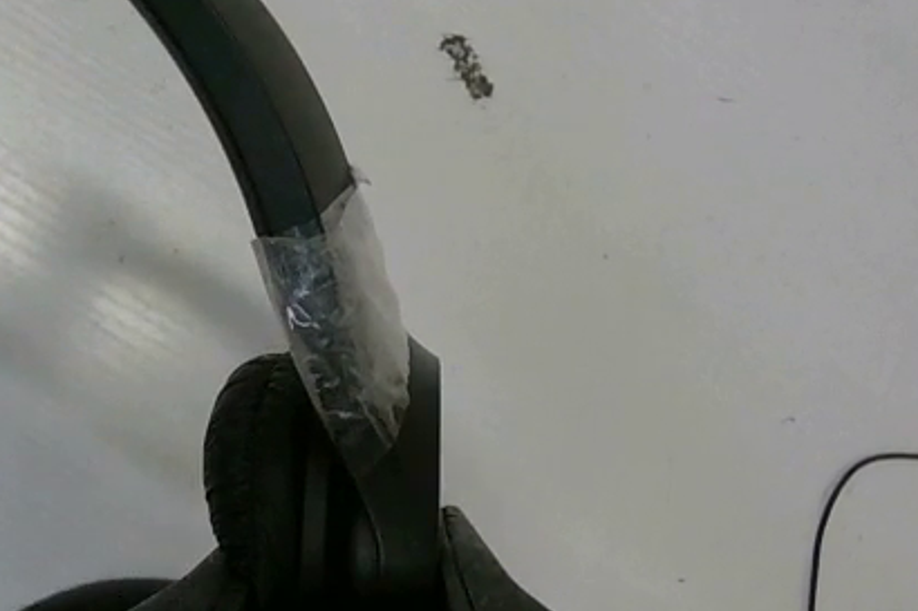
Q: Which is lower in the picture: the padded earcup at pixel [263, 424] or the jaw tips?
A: The jaw tips.
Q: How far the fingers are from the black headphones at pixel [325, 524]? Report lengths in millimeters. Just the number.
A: 37
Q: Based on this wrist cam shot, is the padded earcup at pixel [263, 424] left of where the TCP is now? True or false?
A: True.
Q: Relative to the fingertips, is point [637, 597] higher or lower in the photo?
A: Lower.
